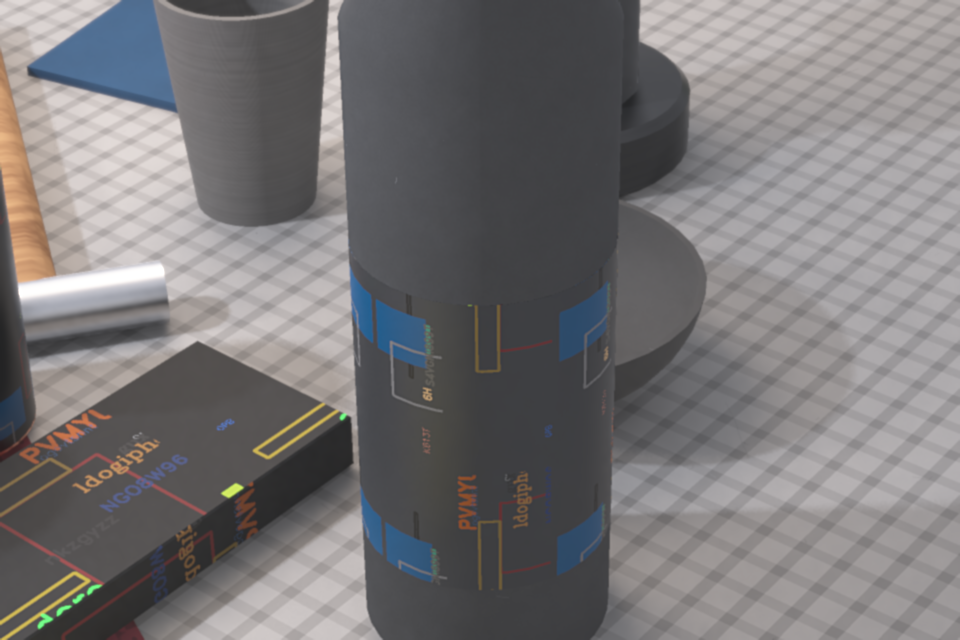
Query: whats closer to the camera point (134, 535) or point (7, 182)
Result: point (134, 535)
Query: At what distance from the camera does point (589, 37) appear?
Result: approx. 0.685 m
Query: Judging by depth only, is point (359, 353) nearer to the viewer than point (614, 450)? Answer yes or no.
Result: yes
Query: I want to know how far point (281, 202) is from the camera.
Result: approx. 1.048 m
